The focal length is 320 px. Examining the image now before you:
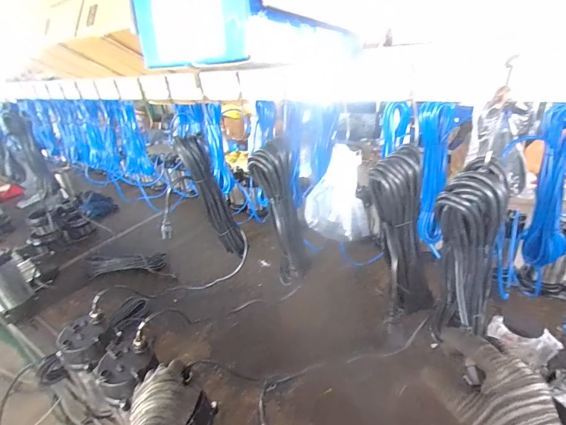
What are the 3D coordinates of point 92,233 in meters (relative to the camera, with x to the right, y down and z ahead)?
(-1.004, 0.111, 1.701)

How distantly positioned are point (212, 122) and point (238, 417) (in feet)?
3.015

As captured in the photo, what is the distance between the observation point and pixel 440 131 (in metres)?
0.760

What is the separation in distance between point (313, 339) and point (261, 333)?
17.9 cm

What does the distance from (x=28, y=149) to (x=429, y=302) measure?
158.9cm

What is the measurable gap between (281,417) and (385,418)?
0.791 ft

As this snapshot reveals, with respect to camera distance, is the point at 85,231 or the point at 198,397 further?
the point at 85,231

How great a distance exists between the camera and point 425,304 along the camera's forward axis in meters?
0.618

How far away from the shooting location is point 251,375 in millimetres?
906

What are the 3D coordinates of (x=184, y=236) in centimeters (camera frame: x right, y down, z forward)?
(-45.1, 11.2, 147.7)

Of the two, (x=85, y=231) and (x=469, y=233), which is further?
(x=85, y=231)

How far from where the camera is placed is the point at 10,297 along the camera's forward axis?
109.1 cm

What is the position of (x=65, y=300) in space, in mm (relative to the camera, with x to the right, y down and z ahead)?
(-836, 338, 1239)

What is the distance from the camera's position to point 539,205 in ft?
2.258

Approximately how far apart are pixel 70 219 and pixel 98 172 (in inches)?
25.15

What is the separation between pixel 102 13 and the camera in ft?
2.124

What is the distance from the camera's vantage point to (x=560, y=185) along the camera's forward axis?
2.169 ft

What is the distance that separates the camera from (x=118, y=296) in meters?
1.119

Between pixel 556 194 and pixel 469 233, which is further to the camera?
pixel 556 194

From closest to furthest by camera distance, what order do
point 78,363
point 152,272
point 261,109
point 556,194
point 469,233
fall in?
point 469,233
point 556,194
point 78,363
point 261,109
point 152,272

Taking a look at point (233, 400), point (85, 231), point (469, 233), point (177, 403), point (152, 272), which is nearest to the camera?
point (469, 233)

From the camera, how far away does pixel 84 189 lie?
211.6 cm

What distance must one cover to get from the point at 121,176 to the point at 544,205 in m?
2.104
